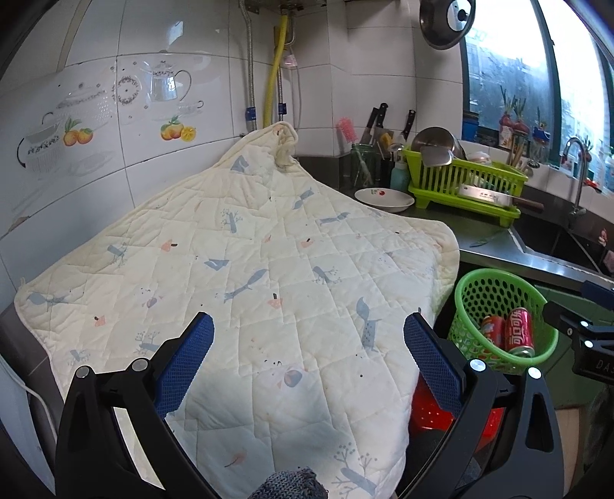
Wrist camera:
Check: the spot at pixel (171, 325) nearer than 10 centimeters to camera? Nope.
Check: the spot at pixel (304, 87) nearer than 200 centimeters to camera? Yep.
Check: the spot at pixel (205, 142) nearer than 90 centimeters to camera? Yep.
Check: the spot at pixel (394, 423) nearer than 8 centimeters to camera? Nope.
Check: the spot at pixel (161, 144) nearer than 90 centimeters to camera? Yep.
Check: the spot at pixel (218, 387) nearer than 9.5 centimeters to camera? Nope.
